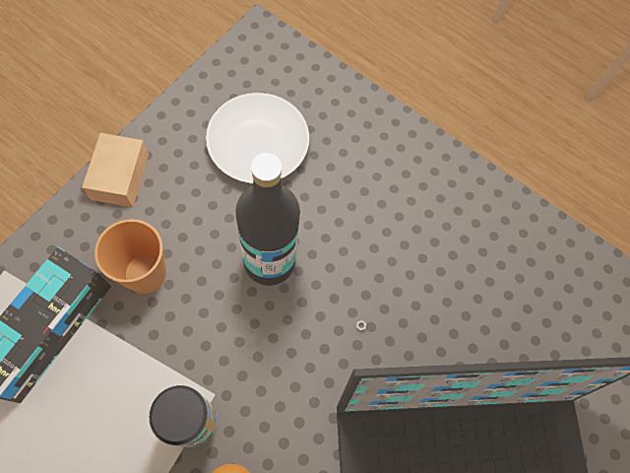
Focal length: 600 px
(1) what depth is the can near 182,417 at
Measure in cm. Return JSON.
Solution: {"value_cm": 67.7}
(2) Could you estimate how far the bottle near 268,224 is from the camera in cm? Return JSON.
Solution: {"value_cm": 66.9}
(3) Estimate how far from the lens the bowl near 256,134 is. Measure in cm. Return JSON.
Solution: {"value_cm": 94.4}
(4) distance camera the cup near 132,255
Measure in cm. Return JSON.
Solution: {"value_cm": 85.1}
(5) is point 493,426 closer than 200 centimetres to the camera
Return JSON.
Solution: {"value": true}
(6) Does point 172,453 fall at a range of less than 50 centimetres from the camera? Return JSON.
Solution: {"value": false}
(7) Give me the depth of point 354,287. Measure in cm. Return JSON.
Solution: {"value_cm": 87.0}
(8) How far is the bowl near 256,134 away from the bottle near 268,224 in cm? Return JSON.
Solution: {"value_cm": 31.5}
